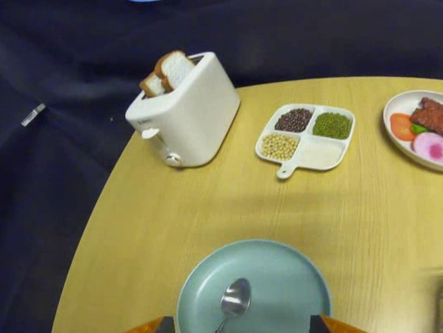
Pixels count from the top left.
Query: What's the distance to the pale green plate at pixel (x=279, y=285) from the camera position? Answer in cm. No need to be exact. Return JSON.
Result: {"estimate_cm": 30}
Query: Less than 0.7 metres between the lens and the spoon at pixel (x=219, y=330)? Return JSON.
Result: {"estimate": true}
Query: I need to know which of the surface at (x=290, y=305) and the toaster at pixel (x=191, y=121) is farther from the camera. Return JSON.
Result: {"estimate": "toaster at pixel (x=191, y=121)"}
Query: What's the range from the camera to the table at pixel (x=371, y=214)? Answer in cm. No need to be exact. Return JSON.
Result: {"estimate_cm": 33}
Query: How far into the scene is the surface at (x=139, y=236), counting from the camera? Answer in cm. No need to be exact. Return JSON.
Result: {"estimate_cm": 47}
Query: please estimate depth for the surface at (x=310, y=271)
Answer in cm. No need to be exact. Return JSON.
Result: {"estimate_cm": 29}
